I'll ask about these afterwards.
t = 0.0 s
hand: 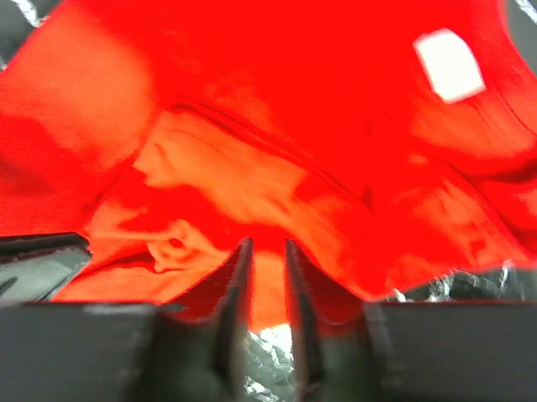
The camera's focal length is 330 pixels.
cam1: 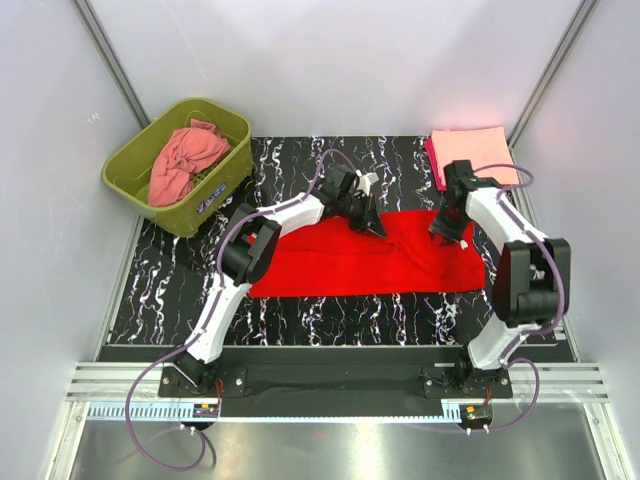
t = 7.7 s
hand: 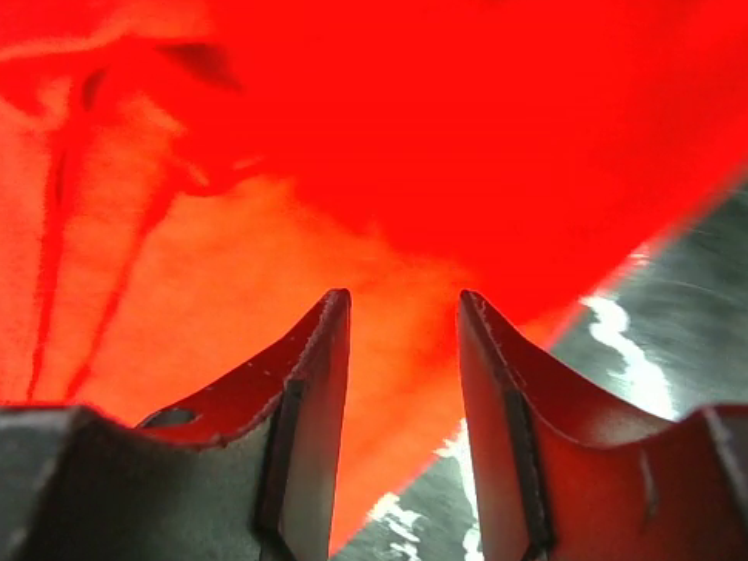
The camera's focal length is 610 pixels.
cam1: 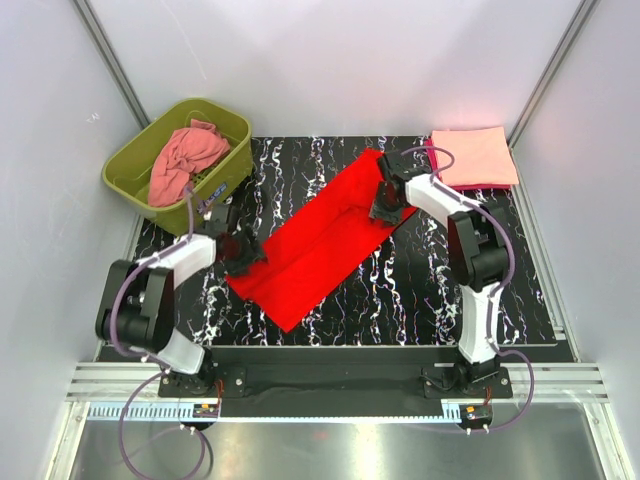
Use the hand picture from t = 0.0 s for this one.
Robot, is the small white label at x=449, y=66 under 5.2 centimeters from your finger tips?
No

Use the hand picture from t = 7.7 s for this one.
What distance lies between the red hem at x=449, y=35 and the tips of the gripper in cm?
6.5 centimeters

